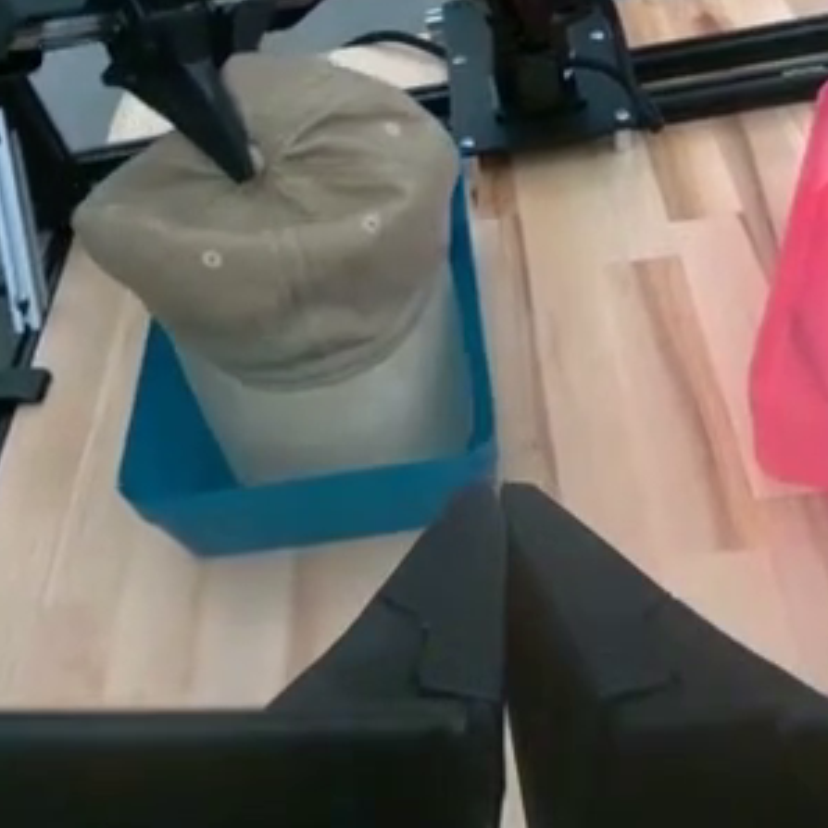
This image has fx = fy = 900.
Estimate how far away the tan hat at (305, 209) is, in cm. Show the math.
True size ≈ 15.9 cm
Opposite edges: (173, 338), (414, 104)
Size in the image = √((414 - 173)² + (338 - 104)²) = 336 px
Depth = focal length · true size / size in the image = 900 · 15.9 / 336 = 42.6 cm
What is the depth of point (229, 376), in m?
0.446
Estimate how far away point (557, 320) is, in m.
0.539
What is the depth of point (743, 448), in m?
0.458
